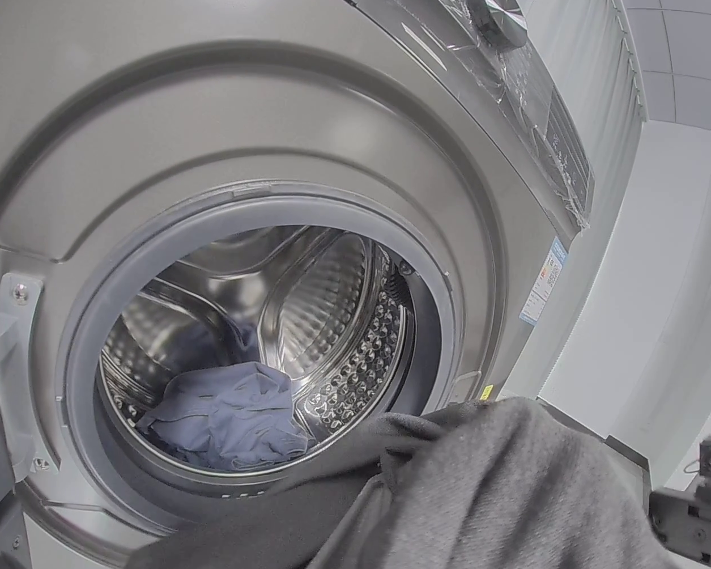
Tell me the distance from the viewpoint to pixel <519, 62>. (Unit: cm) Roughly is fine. 19 cm
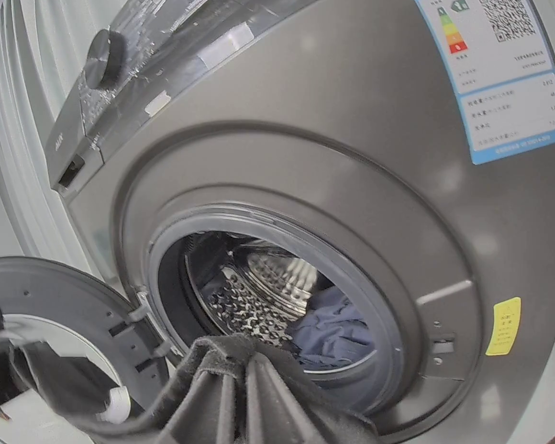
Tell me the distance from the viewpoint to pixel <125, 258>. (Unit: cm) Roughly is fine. 32 cm
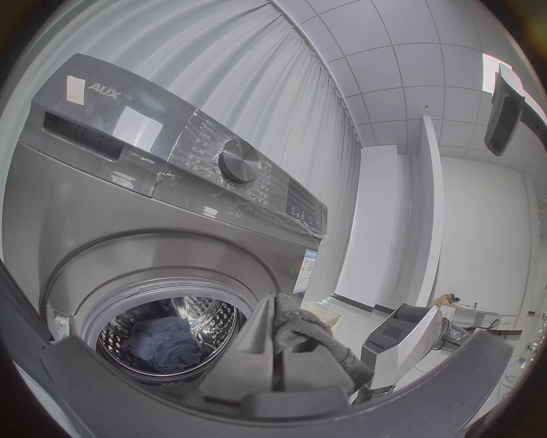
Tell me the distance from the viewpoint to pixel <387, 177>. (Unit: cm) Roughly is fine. 212 cm
